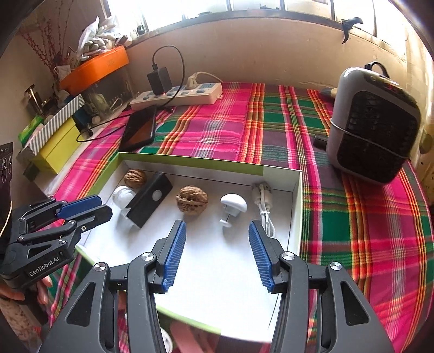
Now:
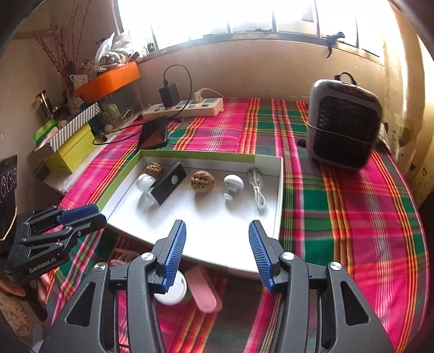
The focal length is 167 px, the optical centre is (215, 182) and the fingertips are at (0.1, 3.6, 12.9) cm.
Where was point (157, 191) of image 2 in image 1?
[136, 209]
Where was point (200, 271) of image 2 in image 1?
[188, 329]
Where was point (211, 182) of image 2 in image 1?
[203, 202]
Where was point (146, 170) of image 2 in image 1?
[125, 179]
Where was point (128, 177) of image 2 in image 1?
[108, 184]
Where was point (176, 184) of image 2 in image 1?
[159, 200]
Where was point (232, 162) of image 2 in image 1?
[232, 172]
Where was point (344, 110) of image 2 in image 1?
[380, 111]
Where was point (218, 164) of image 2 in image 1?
[214, 174]
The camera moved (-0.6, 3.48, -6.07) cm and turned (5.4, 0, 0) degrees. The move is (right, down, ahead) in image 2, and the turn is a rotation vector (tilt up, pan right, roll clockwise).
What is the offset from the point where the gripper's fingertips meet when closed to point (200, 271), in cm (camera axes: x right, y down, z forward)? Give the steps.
Same point in image 1: (188, 329)
Lens distortion: too large to triangulate
Depth by eye ≈ 14.0 cm
Right of the camera ≈ -1.4 cm
Down from the camera ≈ 8.4 cm
Offset = (right, down, depth) - fingertips = (-1.4, 8.4, 14.0) - (0.1, 3.6, 12.9) = (-1.5, 4.8, 1.1) cm
Between the fingers? no
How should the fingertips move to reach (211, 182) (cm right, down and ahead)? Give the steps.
Same point in image 1: (203, 202)
Lens distortion: small
Corrected for the turn = (203, 202) rotated by (-5.4, 0, 0) degrees = (203, 218)
Shift in y = 218 - 182 = 36 px
Pixels from centre = 218 - 182 = 36 px
Depth = (focal length · move down - pixels from centre · move ahead) / shift = (167 · 3.48 - 36 · (-6.07)) / 36 = (581.16 - (-218.52)) / 36 = 799.68 / 36 = 22.2 cm
Right of the camera = (x - centre x) · depth / focal length = (211 - 215) · 22.2 / 167 = -0.5 cm
Down from the camera = (y - centre y) · depth / focal length = (182 - 182) · 22.2 / 167 = 0.0 cm
Offset = (right, down, depth) - fingertips = (-0.5, 0.0, 22.2) - (0.1, 3.6, 12.9) = (-0.6, -3.6, 9.3) cm
Between the fingers? no
